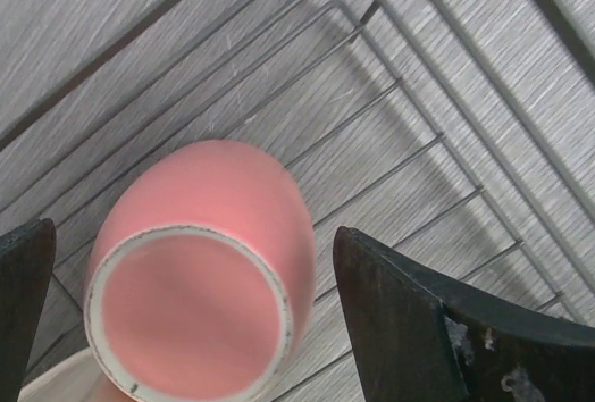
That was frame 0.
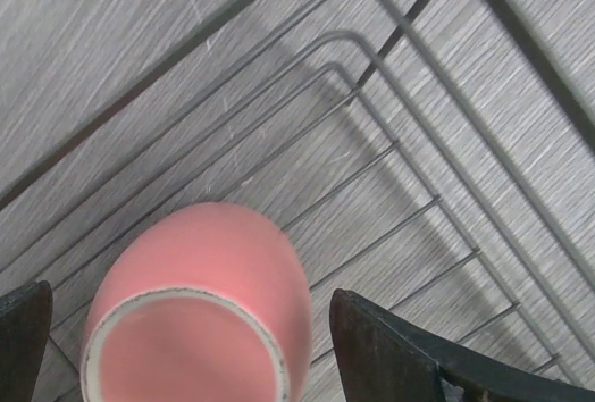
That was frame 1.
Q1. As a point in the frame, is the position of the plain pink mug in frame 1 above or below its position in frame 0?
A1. Below

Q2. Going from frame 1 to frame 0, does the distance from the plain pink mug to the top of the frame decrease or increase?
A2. Decrease

